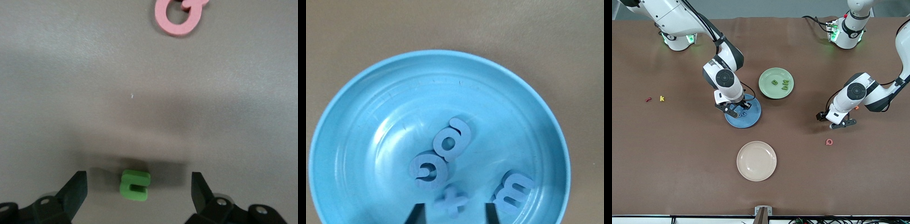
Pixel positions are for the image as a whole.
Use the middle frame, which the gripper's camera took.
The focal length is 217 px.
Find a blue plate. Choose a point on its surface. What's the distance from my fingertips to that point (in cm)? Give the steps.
Where the fingertips would meet: at (454, 214), depth ~ 16.4 cm
Blue plate: at (362, 129), depth ~ 16.8 cm
Forward = object depth - fingertip depth = 16.8 - 16.4 = 0.4 cm
Right of the fingertips ~ -7.3 cm
Down from the fingertips ~ -6.4 cm
Total distance = sqrt(forward**2 + right**2 + down**2) = sqrt(0.4**2 + (-7.3)**2 + (-6.4)**2) = 9.7 cm
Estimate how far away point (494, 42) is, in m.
0.168
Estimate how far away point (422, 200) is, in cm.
18.7
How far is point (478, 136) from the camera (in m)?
0.177
